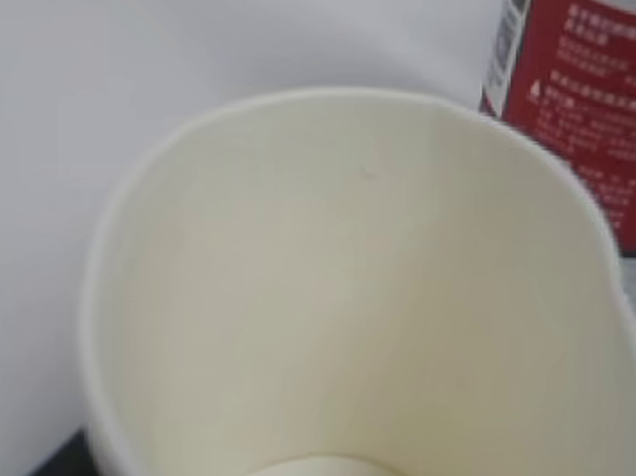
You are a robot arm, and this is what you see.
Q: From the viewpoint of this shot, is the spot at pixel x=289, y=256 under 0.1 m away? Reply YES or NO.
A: NO
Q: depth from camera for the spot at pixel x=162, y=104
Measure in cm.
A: 26.7 cm
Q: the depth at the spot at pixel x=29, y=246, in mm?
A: 217 mm
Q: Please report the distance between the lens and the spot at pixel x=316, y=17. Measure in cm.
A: 31.3 cm
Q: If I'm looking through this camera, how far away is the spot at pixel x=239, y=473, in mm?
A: 157 mm
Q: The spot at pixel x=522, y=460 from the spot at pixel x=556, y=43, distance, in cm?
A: 7.5 cm
